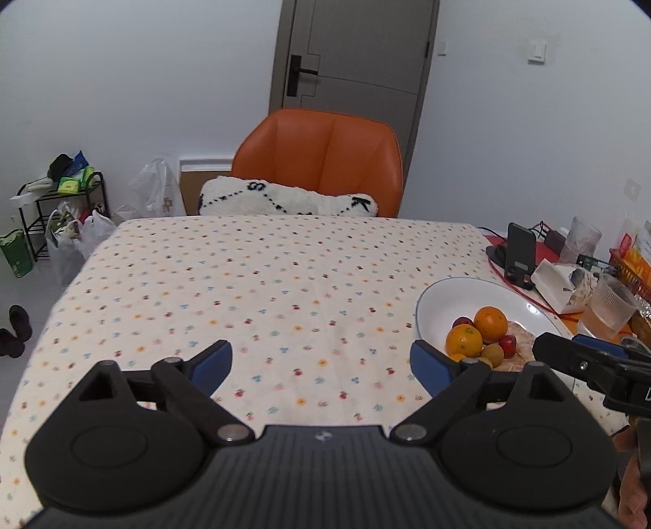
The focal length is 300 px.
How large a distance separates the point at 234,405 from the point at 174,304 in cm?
14.5

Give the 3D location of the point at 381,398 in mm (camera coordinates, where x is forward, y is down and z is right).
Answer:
(249, 111, 51)

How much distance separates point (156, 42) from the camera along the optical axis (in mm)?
1064

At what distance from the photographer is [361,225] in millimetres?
533

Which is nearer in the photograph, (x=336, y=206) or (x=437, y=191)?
(x=336, y=206)

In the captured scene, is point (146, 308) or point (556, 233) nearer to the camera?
point (146, 308)

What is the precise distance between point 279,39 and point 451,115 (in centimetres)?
98.0

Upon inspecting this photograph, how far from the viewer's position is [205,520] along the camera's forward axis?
0.033 m

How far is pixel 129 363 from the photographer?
0.234m

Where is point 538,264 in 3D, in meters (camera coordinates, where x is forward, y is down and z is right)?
(0.526, -0.017, 0.454)

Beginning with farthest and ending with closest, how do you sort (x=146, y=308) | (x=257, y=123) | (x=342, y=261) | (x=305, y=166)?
(x=257, y=123) > (x=305, y=166) > (x=342, y=261) > (x=146, y=308)

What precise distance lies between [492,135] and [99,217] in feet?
6.008

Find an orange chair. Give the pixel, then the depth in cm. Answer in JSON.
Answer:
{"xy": [322, 163], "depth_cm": 82.5}

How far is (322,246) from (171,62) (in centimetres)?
150.9

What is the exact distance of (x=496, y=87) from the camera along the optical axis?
97.0 cm

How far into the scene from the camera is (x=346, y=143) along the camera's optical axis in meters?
0.783

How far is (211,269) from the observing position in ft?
1.215

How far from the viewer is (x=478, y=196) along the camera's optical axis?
3.947 ft
